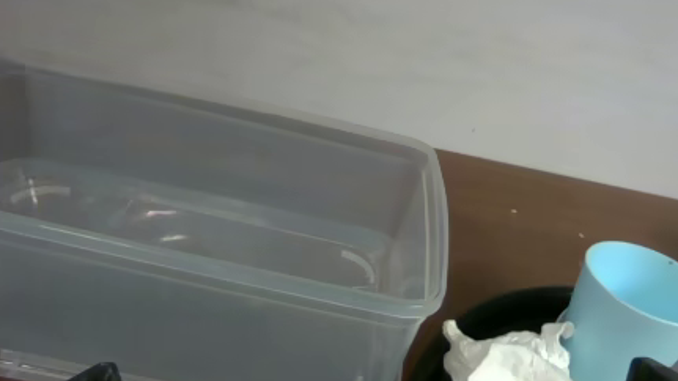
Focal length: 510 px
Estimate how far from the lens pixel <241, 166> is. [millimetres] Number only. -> 405
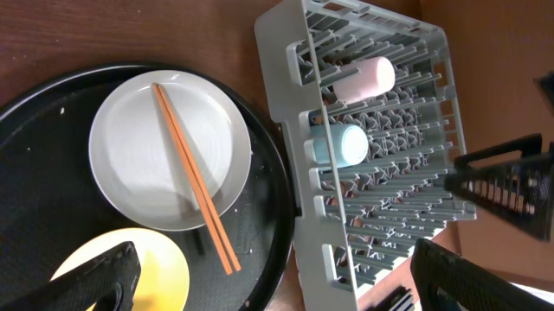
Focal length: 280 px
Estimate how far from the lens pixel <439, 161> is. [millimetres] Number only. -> 679
